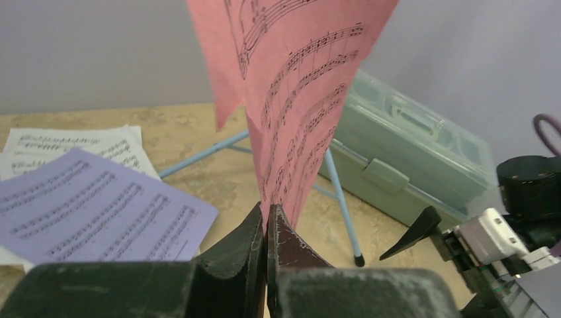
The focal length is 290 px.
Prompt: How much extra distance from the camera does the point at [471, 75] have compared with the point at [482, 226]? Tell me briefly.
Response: The gap is 17.1 in.

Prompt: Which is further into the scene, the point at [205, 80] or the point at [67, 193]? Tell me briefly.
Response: It would be the point at [205, 80].

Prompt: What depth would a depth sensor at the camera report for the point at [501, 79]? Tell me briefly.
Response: About 26.1 in.

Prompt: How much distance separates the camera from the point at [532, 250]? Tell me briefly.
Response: Depth: 12.2 in.

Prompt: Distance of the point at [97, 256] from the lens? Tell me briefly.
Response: Looks like 15.6 in.

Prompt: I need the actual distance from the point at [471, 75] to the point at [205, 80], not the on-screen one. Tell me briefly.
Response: It comes to 26.2 in.

